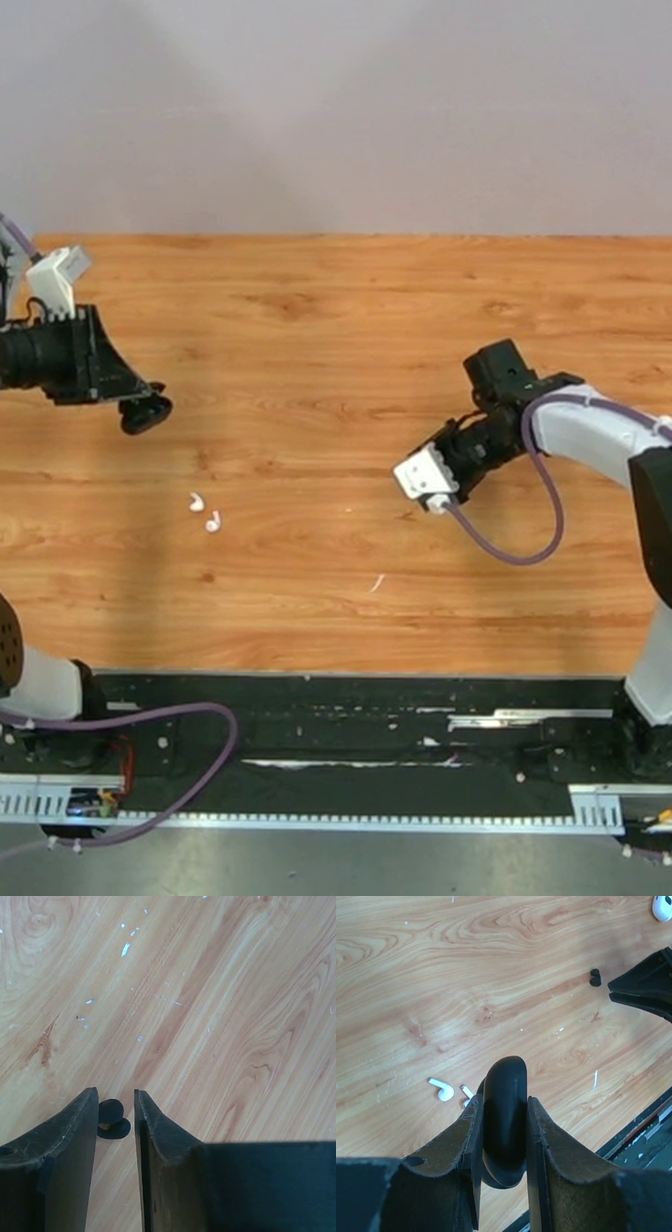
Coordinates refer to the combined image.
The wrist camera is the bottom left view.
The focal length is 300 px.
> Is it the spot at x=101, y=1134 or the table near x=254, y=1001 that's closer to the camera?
the spot at x=101, y=1134
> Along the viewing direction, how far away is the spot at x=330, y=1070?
~32.2 centimetres
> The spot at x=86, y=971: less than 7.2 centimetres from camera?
no
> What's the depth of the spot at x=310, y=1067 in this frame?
~30.1 centimetres
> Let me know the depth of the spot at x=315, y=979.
~28.3 centimetres
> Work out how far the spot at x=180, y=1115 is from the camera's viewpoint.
~22.1 centimetres
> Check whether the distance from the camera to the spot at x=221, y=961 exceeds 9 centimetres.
yes
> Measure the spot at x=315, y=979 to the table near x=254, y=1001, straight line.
~7.9 centimetres
